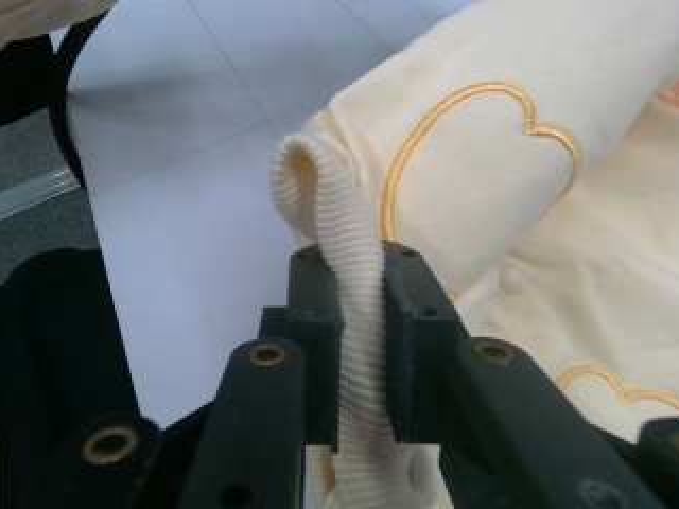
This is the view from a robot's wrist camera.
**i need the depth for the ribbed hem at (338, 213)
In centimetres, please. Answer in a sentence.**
The ribbed hem at (338, 213) sits about 9.4 cm away.

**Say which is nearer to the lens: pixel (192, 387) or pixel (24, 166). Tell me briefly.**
Pixel (192, 387).

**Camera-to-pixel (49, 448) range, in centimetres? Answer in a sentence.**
It's about 23.3 cm away.

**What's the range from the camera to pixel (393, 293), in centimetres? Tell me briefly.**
8.8 cm or so.

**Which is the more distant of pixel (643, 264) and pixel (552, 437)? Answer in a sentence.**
Pixel (643, 264) is further.

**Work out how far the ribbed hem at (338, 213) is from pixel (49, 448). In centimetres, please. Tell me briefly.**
23.5 cm

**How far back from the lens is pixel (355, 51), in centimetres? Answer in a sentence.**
Its depth is about 29.9 cm.

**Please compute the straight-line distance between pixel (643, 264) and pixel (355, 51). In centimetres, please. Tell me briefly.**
Best guess: 20.4 cm.

